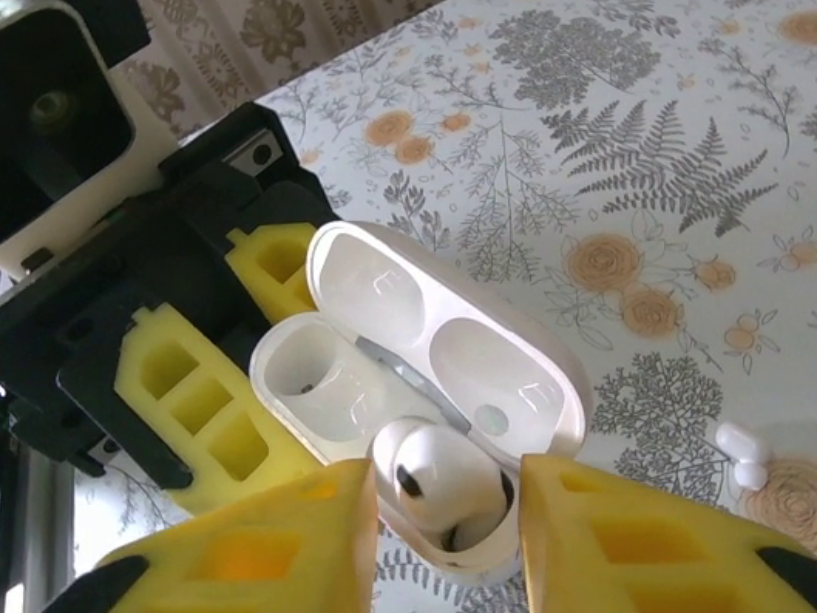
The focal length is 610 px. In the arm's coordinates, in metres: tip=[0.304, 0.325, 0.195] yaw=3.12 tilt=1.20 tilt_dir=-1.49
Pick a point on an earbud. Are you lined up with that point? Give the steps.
Earbud: at (448, 485)
Going straight down, the gripper lands at: (449, 487)
Gap right in the picture ≈ 0.001 m
Gap up in the picture ≈ -0.002 m
Picture right, in the arm's axes = (cos(yaw), sin(yaw)) = (cos(3.12), sin(3.12)) = (-1.000, 0.022)
Picture up, in the arm's axes = (-sin(yaw), cos(yaw)) = (-0.022, -1.000)
Move = gap right × picture right + gap up × picture up = 0.001 × (-1.000, 0.022) + (-0.002) × (-0.022, -1.000) = (-0.001, 0.002) m
Goal = tip + move = (0.304, 0.325) + (-0.001, 0.002) = (0.303, 0.327) m
Length of the move = √((-0.001)² + 0.002²) = 0.002 m
Lined up (within 0.02 m)? 0.002 < 0.02, so yes
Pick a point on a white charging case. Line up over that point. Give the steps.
White charging case: at (518, 382)
Going straight down, the gripper lands at: (449, 487)
Gap right in the picture ≈ 0.013 m
Gap up in the picture ≈ 0.015 m
Picture right, in the arm's axes = (cos(yaw), sin(yaw)) = (cos(3.12), sin(3.12)) = (-1.000, 0.022)
Picture up, in the arm's axes = (-sin(yaw), cos(yaw)) = (-0.022, -1.000)
Move = gap right × picture right + gap up × picture up = 0.013 × (-1.000, 0.022) + 0.015 × (-0.022, -1.000) = (-0.013, -0.015) m
Goal = tip + move = (0.304, 0.325) + (-0.013, -0.015) = (0.291, 0.310) m
Length of the move = √((-0.013)² + (-0.015)²) = 0.01985 m
Lined up before moving (within 0.02 m)? 0.01985 < 0.02, so yes
